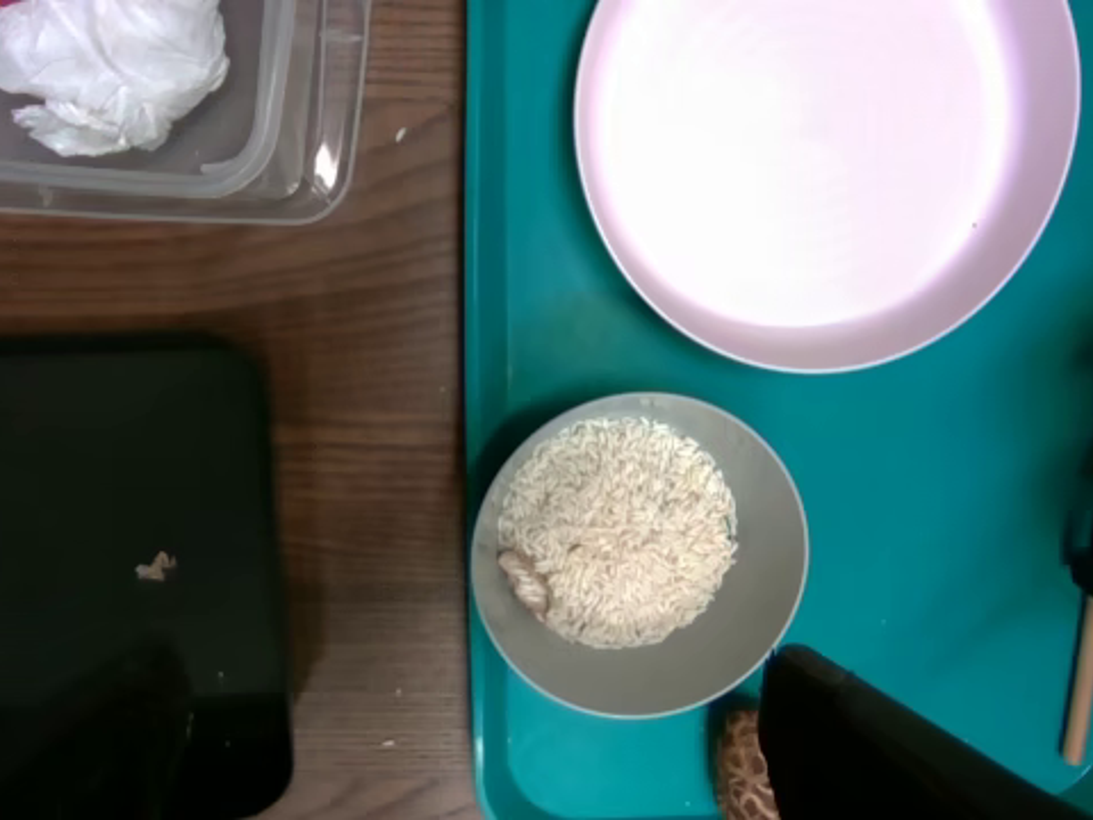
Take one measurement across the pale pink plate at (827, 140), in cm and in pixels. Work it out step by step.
Physical size ≈ 17.8 cm
Edges: (584, 185), (1062, 185)
Apparent size = 1062 - 584 = 478 px
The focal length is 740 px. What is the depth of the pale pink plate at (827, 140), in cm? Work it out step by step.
Distance from the camera = focal length × physical size / apparent size = 740 × 17.8 / 478 = 27.6 cm
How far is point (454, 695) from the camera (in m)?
0.317
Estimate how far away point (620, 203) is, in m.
0.282
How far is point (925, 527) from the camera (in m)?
0.313
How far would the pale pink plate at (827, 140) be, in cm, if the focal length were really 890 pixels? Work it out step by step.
Distance from the camera = focal length × physical size / apparent size = 890 × 17.8 / 478 = 33.1 cm
